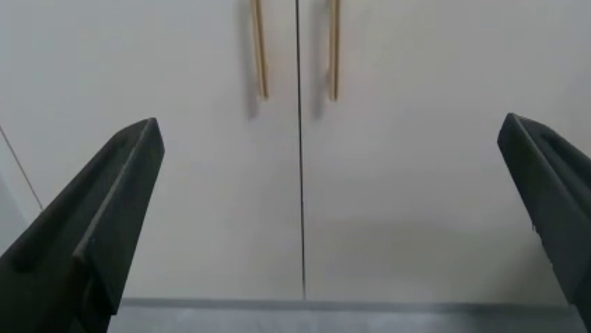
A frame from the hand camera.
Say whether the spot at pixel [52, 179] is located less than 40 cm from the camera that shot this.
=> no
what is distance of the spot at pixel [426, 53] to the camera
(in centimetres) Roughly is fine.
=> about 52 cm
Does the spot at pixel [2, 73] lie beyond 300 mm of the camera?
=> yes
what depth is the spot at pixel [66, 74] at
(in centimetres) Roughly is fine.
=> about 56 cm
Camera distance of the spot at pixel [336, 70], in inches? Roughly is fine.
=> about 20 in
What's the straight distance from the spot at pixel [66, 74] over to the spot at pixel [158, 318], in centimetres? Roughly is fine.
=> about 62 cm
